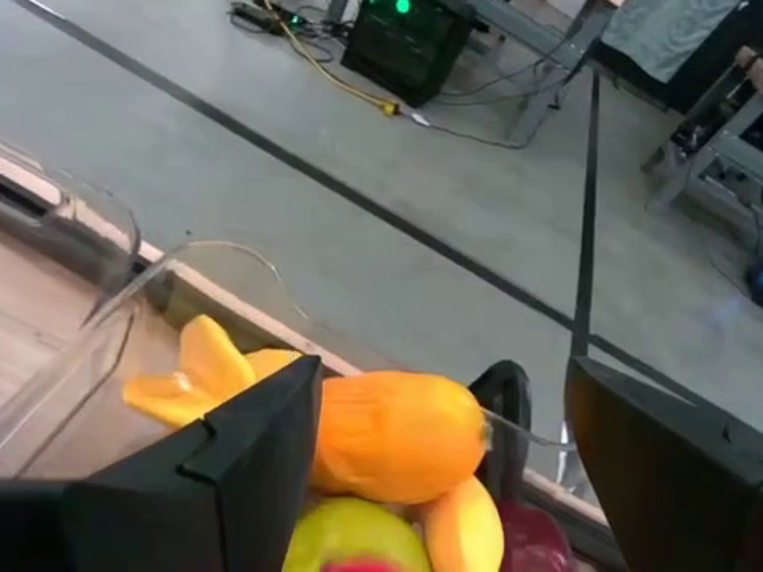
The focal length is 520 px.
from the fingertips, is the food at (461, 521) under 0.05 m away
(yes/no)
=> No
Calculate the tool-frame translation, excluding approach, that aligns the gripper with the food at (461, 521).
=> Right: 0.016 m, then down: 0.109 m
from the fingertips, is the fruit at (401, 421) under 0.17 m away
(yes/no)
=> Yes
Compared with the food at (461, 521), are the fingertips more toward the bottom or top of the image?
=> Top
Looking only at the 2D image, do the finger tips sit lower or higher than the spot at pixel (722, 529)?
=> Higher
